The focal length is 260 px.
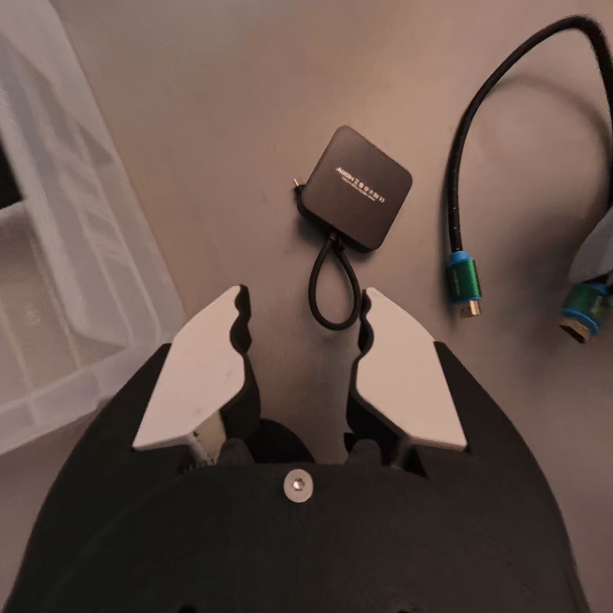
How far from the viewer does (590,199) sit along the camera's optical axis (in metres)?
0.183

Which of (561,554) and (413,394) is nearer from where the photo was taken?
(561,554)

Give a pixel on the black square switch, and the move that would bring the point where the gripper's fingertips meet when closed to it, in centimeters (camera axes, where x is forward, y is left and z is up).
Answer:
(356, 187), offset (1.8, -3.2, 6.6)

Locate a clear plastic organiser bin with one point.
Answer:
(66, 232)

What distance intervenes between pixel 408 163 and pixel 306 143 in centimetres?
7.5

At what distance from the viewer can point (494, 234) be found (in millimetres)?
180

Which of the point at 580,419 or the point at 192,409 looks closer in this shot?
the point at 192,409

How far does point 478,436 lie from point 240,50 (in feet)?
0.901

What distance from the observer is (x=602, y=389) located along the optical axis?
0.554 ft

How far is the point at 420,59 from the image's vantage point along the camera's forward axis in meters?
0.193

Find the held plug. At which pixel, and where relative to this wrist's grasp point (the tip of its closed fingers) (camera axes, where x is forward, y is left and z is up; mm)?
[584, 312], offset (-8, -147, -12)

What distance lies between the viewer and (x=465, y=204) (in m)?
0.182

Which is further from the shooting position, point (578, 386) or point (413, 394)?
point (578, 386)

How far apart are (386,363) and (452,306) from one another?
12.1 cm

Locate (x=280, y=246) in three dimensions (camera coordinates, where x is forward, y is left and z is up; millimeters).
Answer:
(179, 18, 42)

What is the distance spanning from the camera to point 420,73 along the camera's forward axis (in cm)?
19.2

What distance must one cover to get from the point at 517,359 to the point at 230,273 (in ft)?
0.659

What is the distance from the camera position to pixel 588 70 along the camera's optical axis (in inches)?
7.59

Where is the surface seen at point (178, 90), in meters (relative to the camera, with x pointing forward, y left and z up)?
(0.190, 0.095, 0.159)

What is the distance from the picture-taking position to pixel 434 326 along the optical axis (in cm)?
17.4

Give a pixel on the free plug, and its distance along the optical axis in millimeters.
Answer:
[462, 282], 161 millimeters
